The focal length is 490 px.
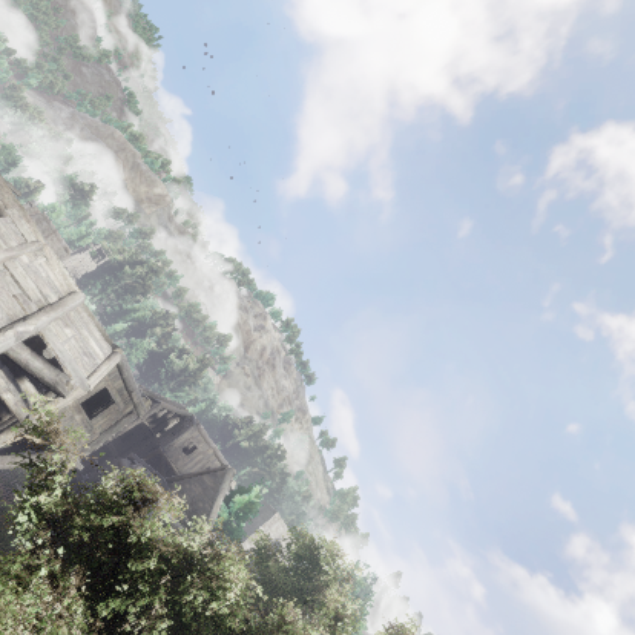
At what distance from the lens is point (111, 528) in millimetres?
8849

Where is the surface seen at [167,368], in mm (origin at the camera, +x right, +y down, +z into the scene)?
(-22912, 7718, 78606)

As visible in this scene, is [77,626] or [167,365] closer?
[77,626]

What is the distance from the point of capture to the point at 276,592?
17.4 metres

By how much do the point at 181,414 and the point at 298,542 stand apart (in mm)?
23689

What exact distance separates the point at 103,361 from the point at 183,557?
10466 millimetres

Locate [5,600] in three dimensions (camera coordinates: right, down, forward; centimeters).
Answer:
(-378, 343, 651)

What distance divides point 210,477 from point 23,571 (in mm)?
21220

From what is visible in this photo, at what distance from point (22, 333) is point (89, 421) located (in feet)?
17.3

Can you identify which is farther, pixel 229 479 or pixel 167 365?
pixel 167 365

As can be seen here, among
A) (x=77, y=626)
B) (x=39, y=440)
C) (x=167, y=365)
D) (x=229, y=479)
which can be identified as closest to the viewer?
(x=77, y=626)

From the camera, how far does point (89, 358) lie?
17033 mm

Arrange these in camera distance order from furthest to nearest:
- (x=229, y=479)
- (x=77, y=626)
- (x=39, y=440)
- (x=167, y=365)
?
(x=167, y=365) → (x=229, y=479) → (x=39, y=440) → (x=77, y=626)

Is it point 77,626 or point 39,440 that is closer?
point 77,626

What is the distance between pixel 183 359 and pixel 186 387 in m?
4.51

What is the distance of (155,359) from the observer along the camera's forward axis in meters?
81.3

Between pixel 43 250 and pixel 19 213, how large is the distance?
4.64ft

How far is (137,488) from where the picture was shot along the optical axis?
873 cm

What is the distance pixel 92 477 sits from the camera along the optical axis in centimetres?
2872

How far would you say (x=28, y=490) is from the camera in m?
9.52

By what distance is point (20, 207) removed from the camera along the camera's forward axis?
17.2 meters

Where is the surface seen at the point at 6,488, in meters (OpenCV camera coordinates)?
(-17.42, 9.55, 29.81)

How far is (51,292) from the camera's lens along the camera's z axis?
16.6 m
